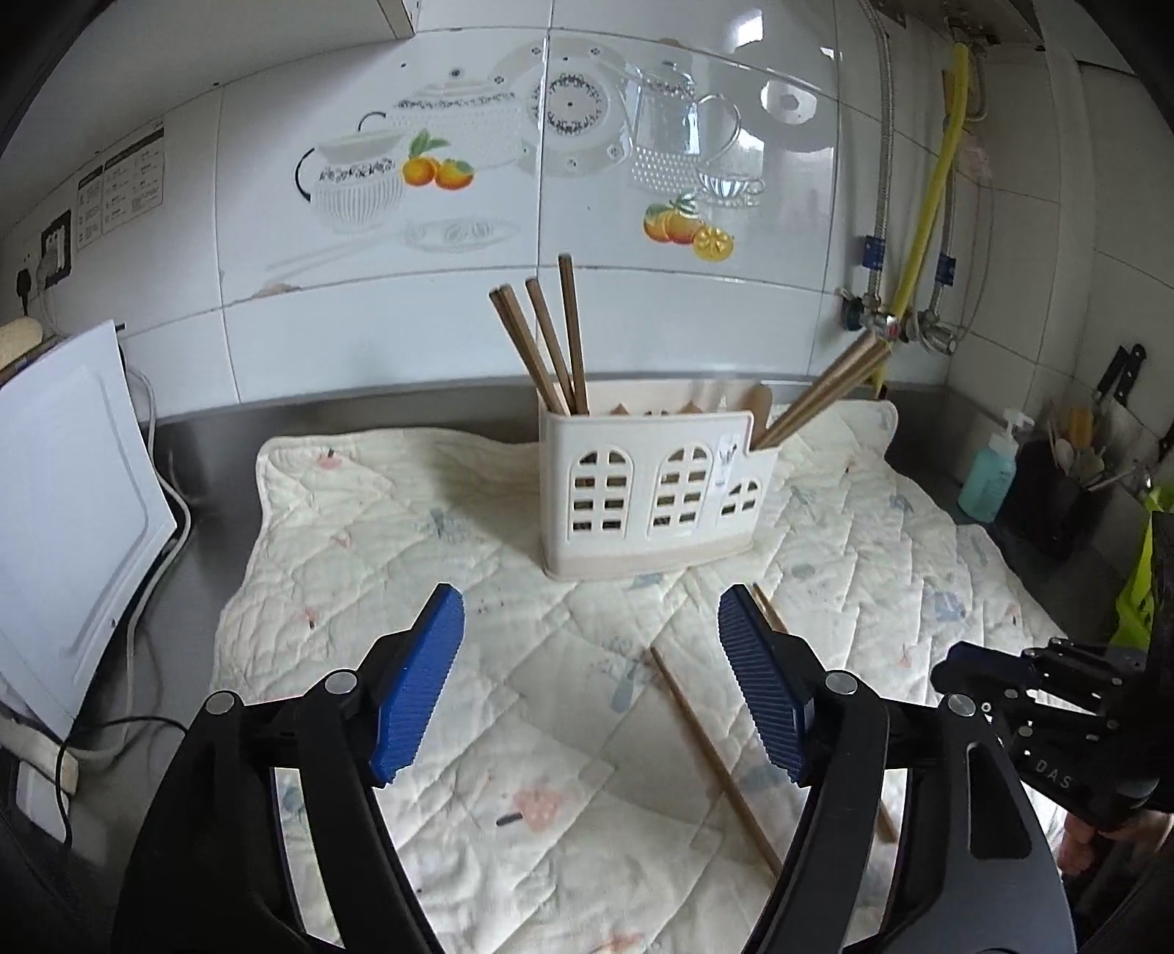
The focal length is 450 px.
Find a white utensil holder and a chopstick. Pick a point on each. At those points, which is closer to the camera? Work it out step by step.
White utensil holder: at (637, 492), depth ≈ 32.6 cm
Chopstick: at (503, 296), depth ≈ 22.1 cm
Compare the depths: 22.1 < 32.6
Answer: chopstick
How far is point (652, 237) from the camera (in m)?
0.396
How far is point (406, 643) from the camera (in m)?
0.089
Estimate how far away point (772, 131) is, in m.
0.349
